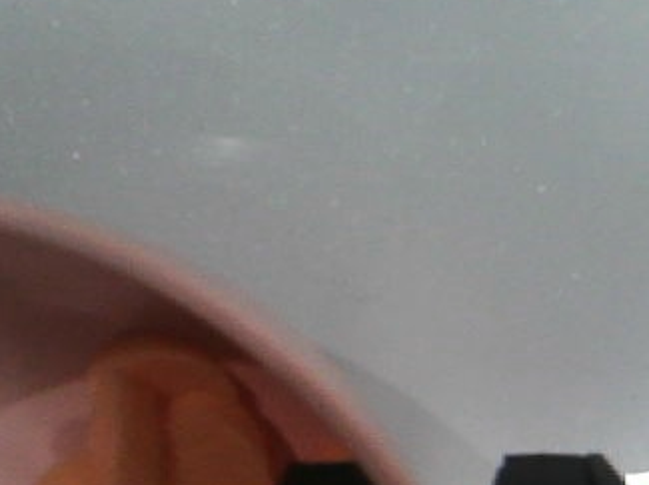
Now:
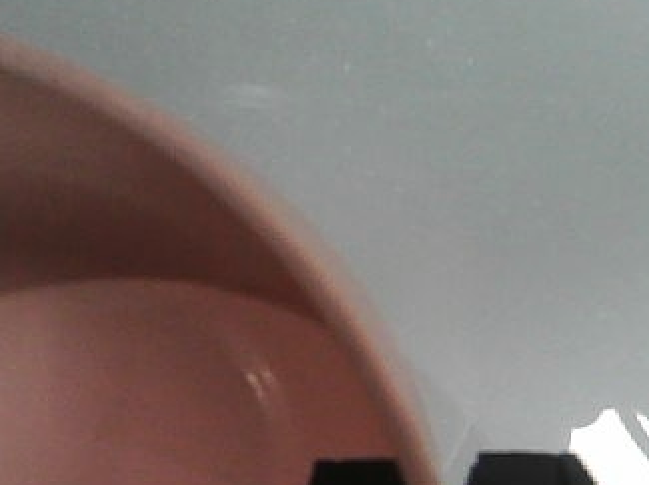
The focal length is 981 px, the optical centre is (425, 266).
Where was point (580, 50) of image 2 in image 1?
[496, 83]
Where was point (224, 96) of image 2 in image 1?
[99, 186]
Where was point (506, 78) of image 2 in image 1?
[414, 126]
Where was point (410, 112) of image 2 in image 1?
[310, 179]
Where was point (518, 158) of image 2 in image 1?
[440, 216]
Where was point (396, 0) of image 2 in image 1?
[277, 53]
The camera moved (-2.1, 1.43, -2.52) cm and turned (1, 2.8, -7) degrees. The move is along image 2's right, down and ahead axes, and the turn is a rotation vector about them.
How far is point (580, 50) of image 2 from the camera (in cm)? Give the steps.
Same point in image 1: (496, 83)
Lens distortion: small
Without the rotation = (496, 83) rotated by (-1, -2.8, 7) degrees = (468, 108)
Disparity in x = 468 − 580 = -112 px
Pixels from centre = 468 − 425 = 43 px
Depth = (focal length × move right − pixels from centre × move ahead) / disparity = (981 × (-2.1) − 43 × (-2.52)) / (-112) = (-2060.1 − (-108.36)) / (-112) = -1951.74 / (-112) = 17.4 cm
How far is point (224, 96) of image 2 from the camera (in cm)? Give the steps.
Same point in image 1: (99, 186)
Lens distortion: small
Without the rotation = (99, 186) rotated by (-1, -2.8, 7) degrees = (57, 159)
Disparity in x = 57 − 224 = -167 px
Pixels from centre = 57 − 425 = -368 px
Depth = (focal length × move right − pixels from centre × move ahead) / disparity = (981 × (-2.1) − (-368) × (-2.52)) / (-167) = (-2060.1 − 927.36) / (-167) = -2987.46 / (-167) = 17.9 cm
